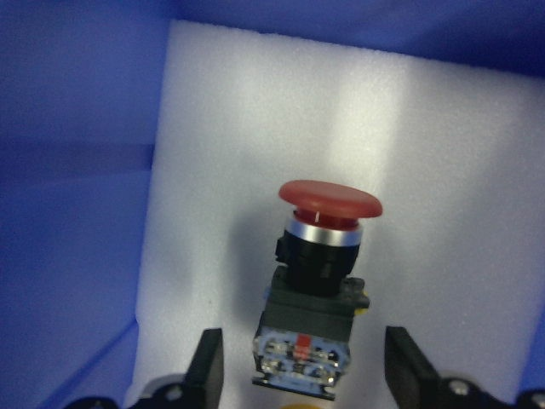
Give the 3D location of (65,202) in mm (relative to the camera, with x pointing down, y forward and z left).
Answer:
(-1, 117, 61)

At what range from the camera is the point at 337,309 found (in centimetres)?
14.2

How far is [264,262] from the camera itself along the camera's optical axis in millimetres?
175

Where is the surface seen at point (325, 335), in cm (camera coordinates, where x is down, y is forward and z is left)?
(4.7, 14.3, -1.9)

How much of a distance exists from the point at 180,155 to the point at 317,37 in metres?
0.07

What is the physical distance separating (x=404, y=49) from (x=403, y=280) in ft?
0.31

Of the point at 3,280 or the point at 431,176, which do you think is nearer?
the point at 3,280

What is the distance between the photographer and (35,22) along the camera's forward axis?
9.2 centimetres

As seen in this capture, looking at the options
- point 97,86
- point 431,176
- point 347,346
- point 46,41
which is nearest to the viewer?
point 46,41

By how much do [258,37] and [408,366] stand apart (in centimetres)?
13.6

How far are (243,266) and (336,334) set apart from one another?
0.176 ft

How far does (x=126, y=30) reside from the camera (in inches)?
5.15

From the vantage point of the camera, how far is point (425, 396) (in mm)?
114

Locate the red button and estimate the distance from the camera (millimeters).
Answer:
[329, 256], 138 millimeters

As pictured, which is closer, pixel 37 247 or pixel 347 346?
pixel 37 247

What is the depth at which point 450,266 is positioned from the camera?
16.7 cm

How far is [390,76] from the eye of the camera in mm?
160

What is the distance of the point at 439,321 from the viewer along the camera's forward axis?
171mm
